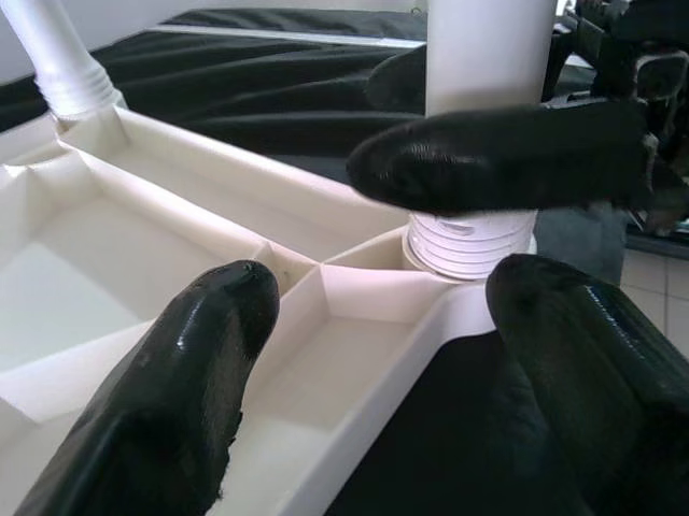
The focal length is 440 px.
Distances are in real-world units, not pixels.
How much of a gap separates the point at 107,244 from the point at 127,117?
11.5cm

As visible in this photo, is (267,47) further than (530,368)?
Yes

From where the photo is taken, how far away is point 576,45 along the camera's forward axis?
14.1 centimetres

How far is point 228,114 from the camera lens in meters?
0.363

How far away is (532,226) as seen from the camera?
0.162 meters

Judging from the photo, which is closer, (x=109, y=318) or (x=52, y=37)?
(x=109, y=318)

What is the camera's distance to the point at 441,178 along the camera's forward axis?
11.0 centimetres

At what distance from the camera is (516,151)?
10.3cm

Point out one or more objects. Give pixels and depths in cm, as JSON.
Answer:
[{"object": "ribbed leg socket", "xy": [470, 240], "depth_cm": 15.8}]

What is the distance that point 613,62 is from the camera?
116mm

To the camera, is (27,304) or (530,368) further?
(27,304)

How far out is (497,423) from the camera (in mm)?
169

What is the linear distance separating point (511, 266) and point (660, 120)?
6.3 centimetres

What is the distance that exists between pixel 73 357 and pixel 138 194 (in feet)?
0.392

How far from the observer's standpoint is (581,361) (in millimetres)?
68

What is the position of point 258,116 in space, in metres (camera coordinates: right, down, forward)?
(-0.074, -0.118, 0.357)

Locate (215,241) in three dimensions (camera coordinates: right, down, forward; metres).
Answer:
(-0.068, -0.010, 0.224)

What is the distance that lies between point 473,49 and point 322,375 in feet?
0.407
